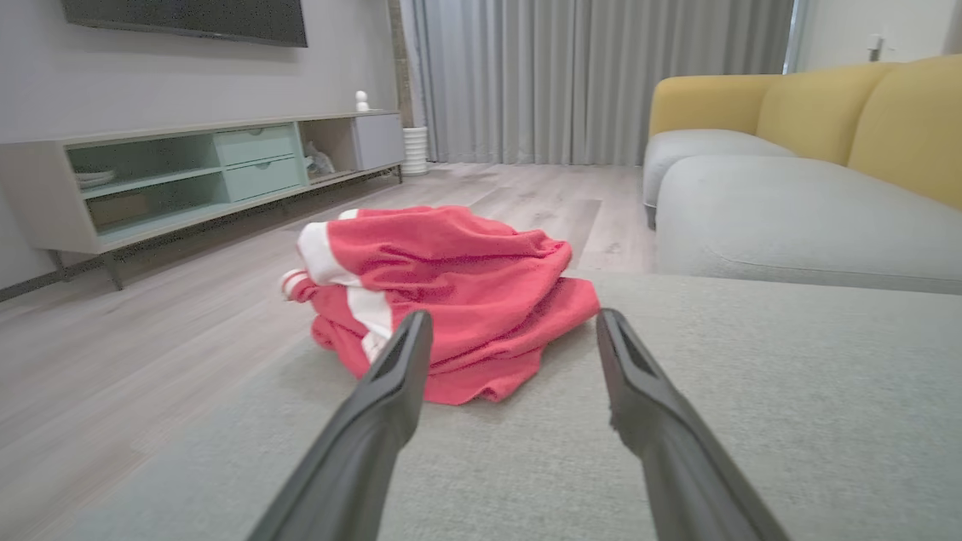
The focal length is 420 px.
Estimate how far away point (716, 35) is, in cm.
304.4
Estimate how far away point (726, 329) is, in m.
0.336
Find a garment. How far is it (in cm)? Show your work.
Position in the image: (444, 291)
Endpoints: (304, 262), (558, 337)
Size in pixels = sqrt((558 - 304)**2 + (337 - 262)**2) = 265 px
Real size ~ 19.6 cm
Distance = focal length * real size / size in pixels = 420 * 19.6 / 265 = 31.1 cm
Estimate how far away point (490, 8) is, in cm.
337.2
